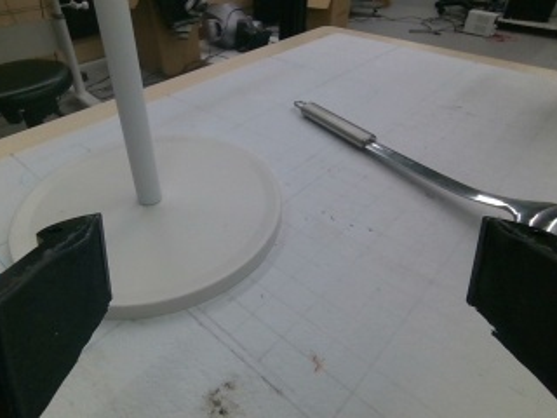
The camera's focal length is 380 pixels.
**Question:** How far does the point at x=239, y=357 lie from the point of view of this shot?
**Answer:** 21.0 centimeters

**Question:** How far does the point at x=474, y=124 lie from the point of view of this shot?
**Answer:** 44.0 centimeters

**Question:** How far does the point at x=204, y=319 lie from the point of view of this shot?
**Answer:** 22.8 centimeters

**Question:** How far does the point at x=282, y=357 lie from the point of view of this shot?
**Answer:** 21.2 centimeters

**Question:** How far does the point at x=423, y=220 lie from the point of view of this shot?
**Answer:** 30.8 centimeters

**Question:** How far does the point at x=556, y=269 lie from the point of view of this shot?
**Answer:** 7.1 centimeters

